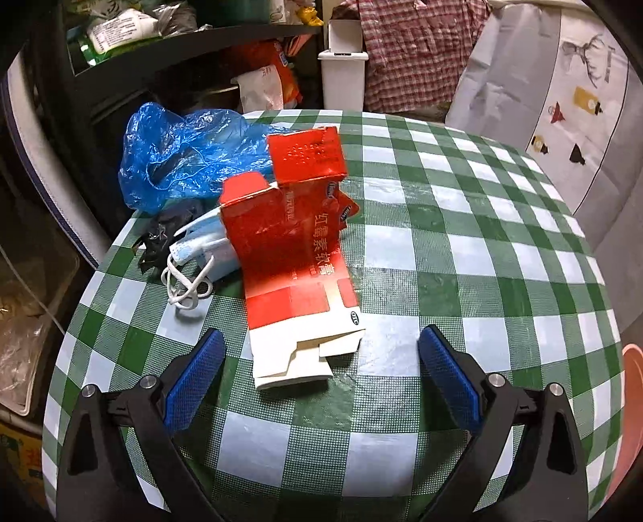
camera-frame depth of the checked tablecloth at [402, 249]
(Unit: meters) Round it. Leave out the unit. 0.14
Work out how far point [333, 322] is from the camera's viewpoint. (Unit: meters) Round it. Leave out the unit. 0.11
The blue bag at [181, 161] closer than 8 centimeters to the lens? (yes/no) No
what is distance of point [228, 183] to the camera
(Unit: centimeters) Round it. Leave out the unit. 9
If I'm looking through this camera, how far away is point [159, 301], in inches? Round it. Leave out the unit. 5
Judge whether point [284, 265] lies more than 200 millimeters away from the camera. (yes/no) No
